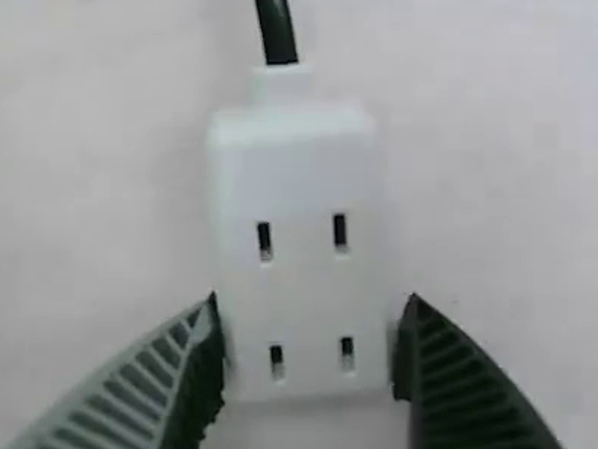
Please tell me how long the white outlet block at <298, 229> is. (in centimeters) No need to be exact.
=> 6
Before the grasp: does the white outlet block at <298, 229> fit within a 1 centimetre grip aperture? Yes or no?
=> No.
